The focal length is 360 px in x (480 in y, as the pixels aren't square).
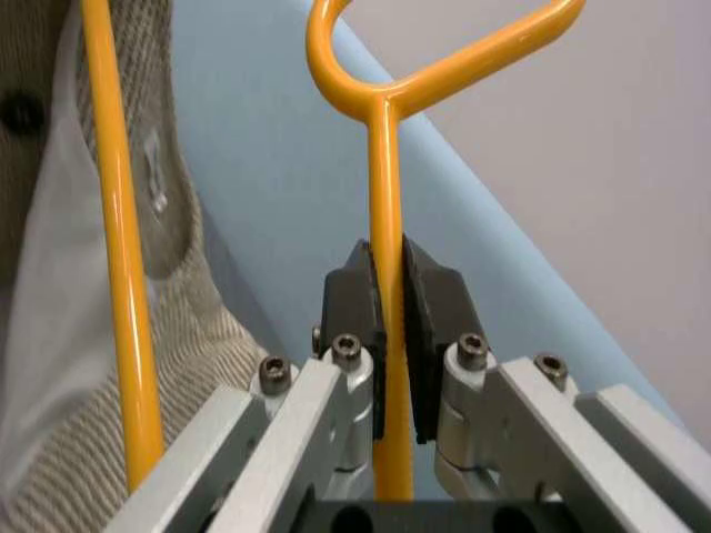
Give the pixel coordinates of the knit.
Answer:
(206, 347)

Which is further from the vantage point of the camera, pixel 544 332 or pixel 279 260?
pixel 279 260

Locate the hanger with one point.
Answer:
(384, 177)

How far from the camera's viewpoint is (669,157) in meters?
0.53

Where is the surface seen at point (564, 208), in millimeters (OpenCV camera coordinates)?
(352, -75, 592)

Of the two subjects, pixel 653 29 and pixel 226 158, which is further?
pixel 226 158

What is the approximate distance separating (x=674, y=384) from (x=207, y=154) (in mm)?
882

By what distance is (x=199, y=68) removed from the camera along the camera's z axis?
78.4cm

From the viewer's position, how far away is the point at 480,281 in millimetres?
529

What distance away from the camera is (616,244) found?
559 mm

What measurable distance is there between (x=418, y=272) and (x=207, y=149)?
762 mm

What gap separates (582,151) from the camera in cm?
57.8

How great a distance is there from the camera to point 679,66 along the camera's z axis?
0.52m

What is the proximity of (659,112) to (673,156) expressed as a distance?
0.172 feet

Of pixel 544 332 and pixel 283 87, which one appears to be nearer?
pixel 544 332

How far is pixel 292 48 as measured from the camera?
0.68 meters

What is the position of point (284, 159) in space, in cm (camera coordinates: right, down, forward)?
(-12.6, -15.5, 68.0)

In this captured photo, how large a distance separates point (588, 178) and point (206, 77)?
75.1cm

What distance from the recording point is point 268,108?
70.2 centimetres
